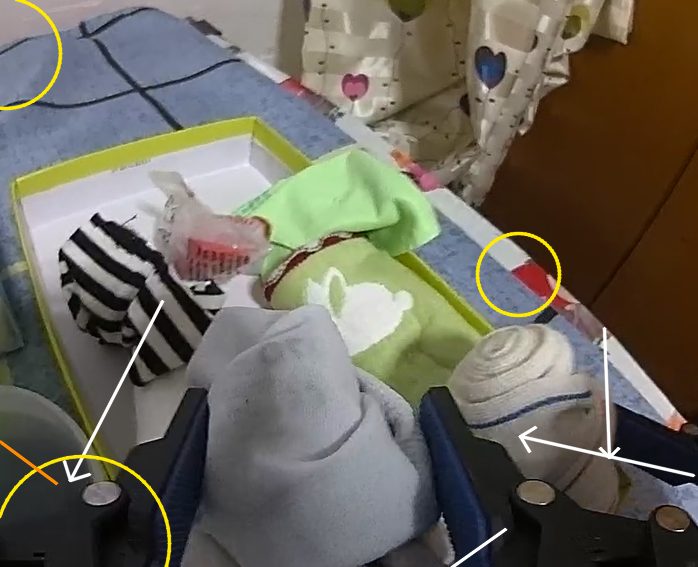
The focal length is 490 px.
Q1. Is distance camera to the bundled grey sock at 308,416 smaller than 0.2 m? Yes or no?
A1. yes

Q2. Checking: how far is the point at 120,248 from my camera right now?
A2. about 0.157 m

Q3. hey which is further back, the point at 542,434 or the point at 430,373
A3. the point at 430,373

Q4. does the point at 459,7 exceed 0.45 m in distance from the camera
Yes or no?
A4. yes

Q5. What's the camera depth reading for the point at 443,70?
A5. about 0.642 m

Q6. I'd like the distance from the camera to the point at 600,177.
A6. about 0.810 m

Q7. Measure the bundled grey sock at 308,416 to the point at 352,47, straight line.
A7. about 0.628 m

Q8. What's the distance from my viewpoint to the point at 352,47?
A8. about 0.613 m

